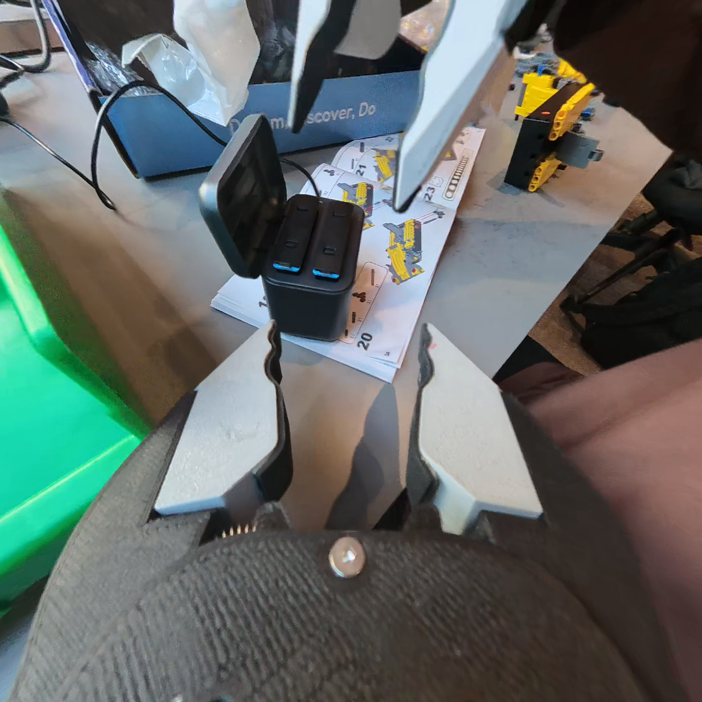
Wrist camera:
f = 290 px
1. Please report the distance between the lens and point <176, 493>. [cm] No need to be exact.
6
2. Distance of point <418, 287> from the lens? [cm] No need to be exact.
22
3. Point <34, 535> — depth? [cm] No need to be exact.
9
